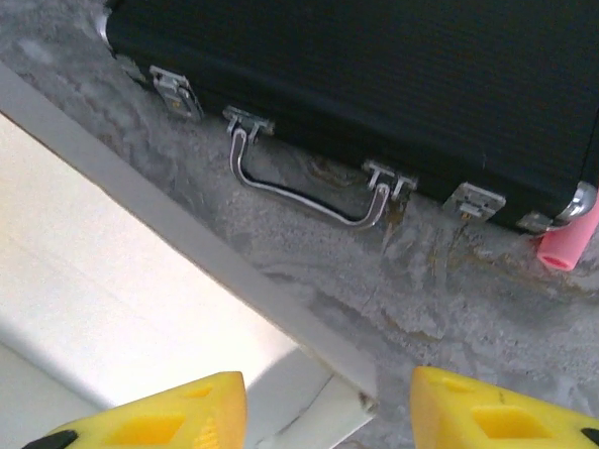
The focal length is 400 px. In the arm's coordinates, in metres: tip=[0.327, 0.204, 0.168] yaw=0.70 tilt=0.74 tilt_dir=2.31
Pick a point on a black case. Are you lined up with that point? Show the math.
Black case: at (405, 87)
Where the gripper would land, going straight down: (337, 372)
Offset right in the picture: about 0.041 m
Offset up in the picture: about 0.148 m
Picture right, in the arm's axes = (cos(yaw), sin(yaw)) = (cos(0.70), sin(0.70)) = (0.765, 0.644)
Picture up, in the arm's axes = (-sin(yaw), cos(yaw)) = (-0.644, 0.765)
Move = offset right * picture right + offset up * picture up = 0.041 * (0.765, 0.644) + 0.148 * (-0.644, 0.765) = (-0.064, 0.140) m
New position = tip + move = (0.327, 0.204) + (-0.064, 0.140) = (0.263, 0.344) m
Distance to move = sqrt((-0.064)^2 + 0.140^2) = 0.154 m
Lined up (within 0.02 m)? 0.154 >= 0.02, so no
